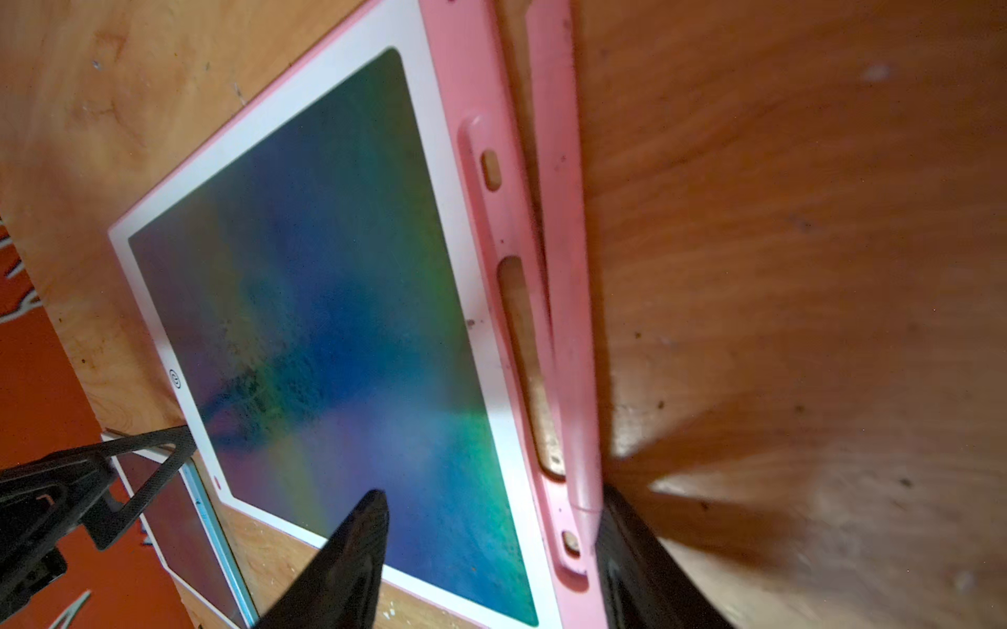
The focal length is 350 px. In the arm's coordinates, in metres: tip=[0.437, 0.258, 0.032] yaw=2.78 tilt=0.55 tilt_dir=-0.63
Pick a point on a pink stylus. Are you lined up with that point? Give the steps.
Pink stylus: pixel (566, 273)
Where the gripper would land: (520, 477)
Error right in the image ≈ 0.011 m
Error up in the image ≈ 0.060 m
Image right, in the arm's axes = (cos(yaw), sin(yaw)) = (cos(2.78), sin(2.78)) = (-0.935, 0.354)
Image up, in the arm's axes = (-sin(yaw), cos(yaw)) = (-0.354, -0.935)
Move = error right × image right + error up × image up = 0.011 × (-0.935, 0.354) + 0.060 × (-0.354, -0.935) = (-0.032, -0.052) m
Goal = tip + move = (0.437, 0.258) + (-0.032, -0.052) = (0.405, 0.206) m
Distance to move = √((-0.032)² + (-0.052)²) = 0.061 m
Lined up (within 0.02 m)? 0.061 ≥ 0.02, so no
